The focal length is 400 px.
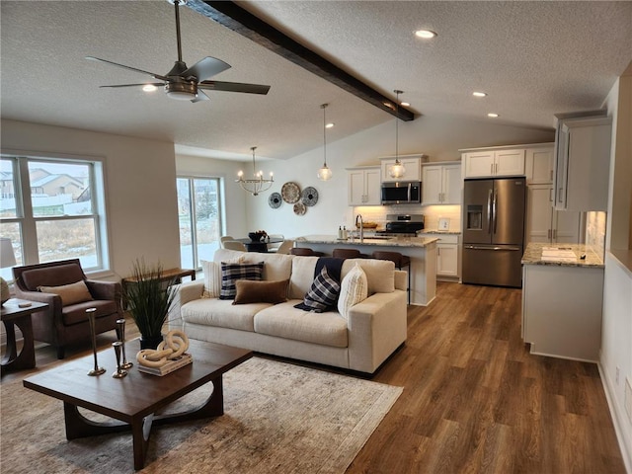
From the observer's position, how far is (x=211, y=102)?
504 cm

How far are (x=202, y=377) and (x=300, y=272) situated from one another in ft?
6.20

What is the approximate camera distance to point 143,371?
2518 millimetres

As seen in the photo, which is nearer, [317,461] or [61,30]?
[317,461]

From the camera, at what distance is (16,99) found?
3.92 meters

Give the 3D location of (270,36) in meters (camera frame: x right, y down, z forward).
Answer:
(-0.41, -1.80, 3.58)

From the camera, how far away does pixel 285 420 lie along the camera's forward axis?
2.73 meters

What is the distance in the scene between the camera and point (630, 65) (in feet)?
9.43

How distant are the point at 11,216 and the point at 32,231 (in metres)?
0.27

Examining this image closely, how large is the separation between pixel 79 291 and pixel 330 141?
18.6ft

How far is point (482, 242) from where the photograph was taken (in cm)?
670

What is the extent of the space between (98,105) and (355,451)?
14.2 feet

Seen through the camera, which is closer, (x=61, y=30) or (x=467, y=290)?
(x=61, y=30)

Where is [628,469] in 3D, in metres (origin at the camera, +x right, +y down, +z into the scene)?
(1.67, 1.24, 2.13)

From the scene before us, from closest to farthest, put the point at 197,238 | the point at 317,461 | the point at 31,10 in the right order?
the point at 317,461
the point at 31,10
the point at 197,238

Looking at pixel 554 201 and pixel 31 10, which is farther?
pixel 554 201

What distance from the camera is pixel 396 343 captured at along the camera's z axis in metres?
3.80

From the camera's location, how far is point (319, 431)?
102 inches

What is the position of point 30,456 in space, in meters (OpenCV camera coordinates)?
(-1.71, 1.31, 2.39)

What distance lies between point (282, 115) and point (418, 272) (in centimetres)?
310

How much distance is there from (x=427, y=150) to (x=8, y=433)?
711cm

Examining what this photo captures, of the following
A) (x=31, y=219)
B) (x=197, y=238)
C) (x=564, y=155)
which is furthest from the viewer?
(x=197, y=238)

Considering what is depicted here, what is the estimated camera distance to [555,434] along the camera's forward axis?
8.25ft
